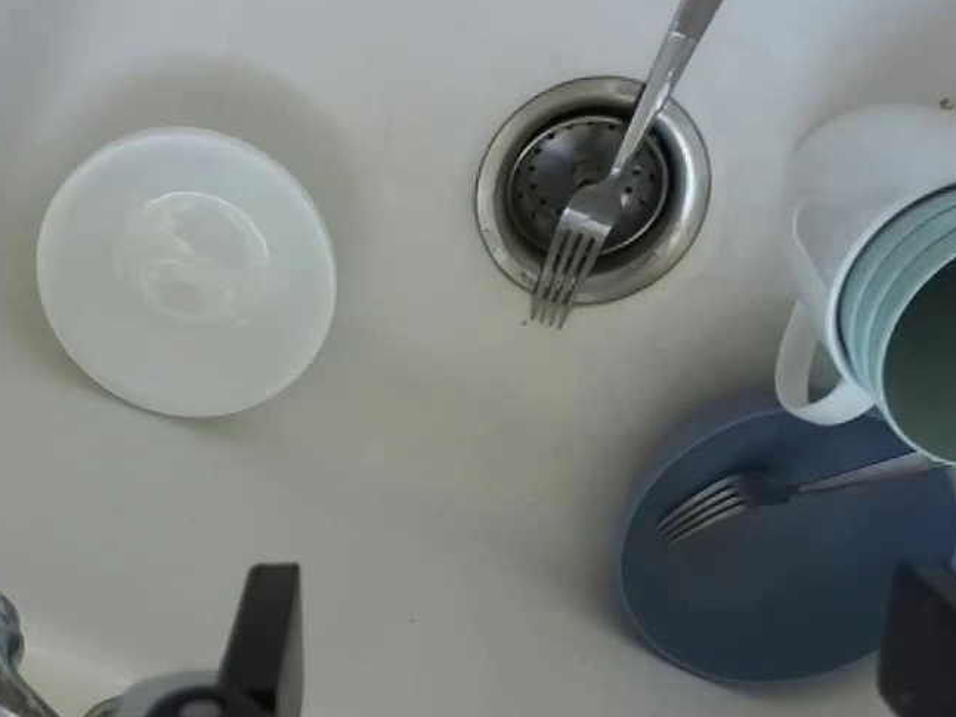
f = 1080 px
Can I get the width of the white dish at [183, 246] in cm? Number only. 13.5
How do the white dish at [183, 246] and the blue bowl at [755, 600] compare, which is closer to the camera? white dish
